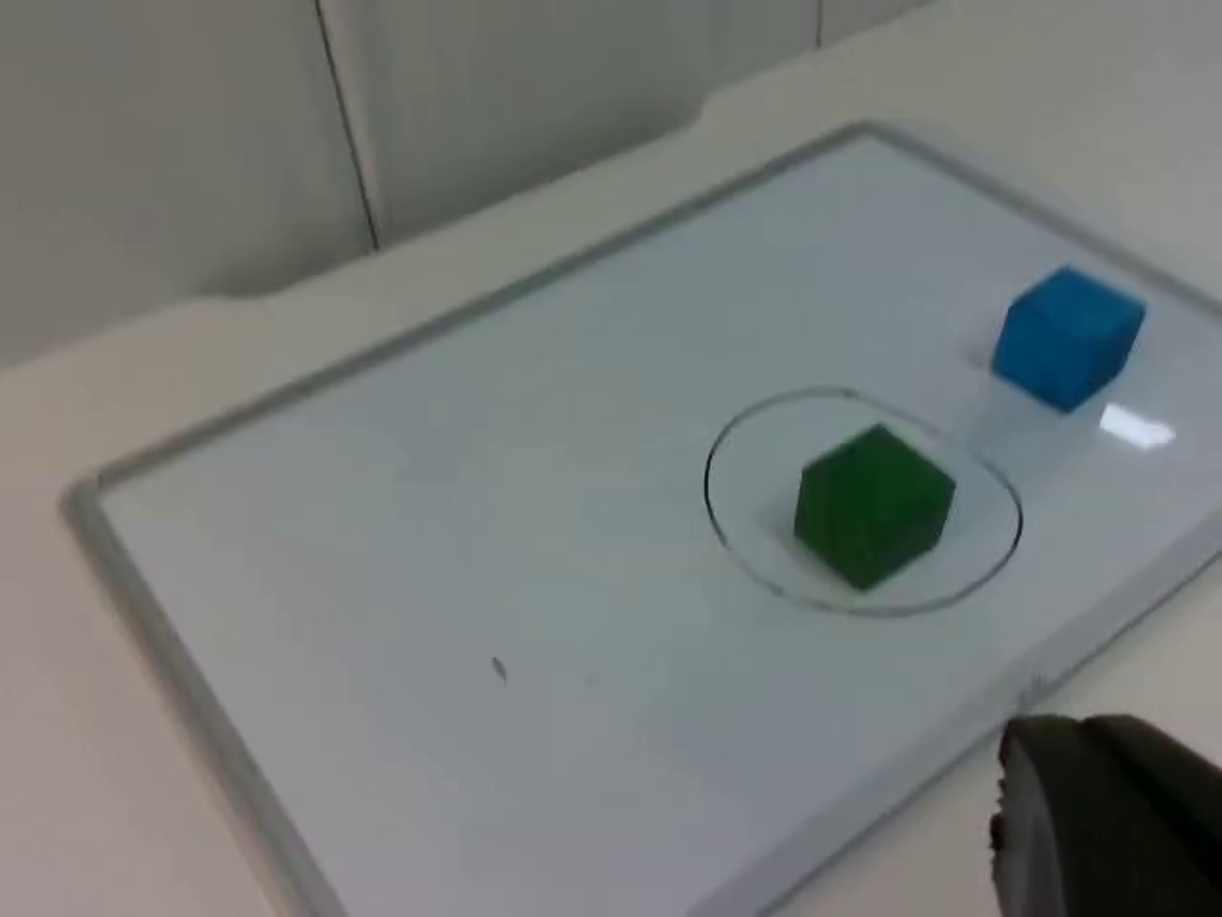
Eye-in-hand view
Set the gripper width for the blue cube at <1072, 329>: how wide is it?
(A) 1 inch
(B) 3 inches
(C) 2 inches
B
Can the hand, opened 14 inches, get around the circle?
(A) No
(B) Yes
B
How far does the green cube at <875, 497> lie from the point of view of this shot?
(A) 166 inches
(B) 40 inches
(C) 20 inches
(D) 82 inches
C
